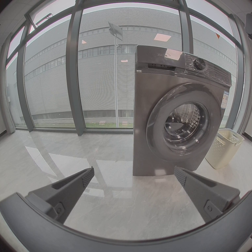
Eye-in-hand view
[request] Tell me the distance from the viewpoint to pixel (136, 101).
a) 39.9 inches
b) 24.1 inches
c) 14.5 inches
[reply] c
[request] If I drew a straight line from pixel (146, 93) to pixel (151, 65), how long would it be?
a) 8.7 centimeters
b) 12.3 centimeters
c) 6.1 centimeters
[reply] b
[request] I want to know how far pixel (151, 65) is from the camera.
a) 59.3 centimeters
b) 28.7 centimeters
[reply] b
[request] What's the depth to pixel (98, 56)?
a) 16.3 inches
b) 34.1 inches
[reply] b
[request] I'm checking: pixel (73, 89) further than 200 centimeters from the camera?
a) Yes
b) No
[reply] b
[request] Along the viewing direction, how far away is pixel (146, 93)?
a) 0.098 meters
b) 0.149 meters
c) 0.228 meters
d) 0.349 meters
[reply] d
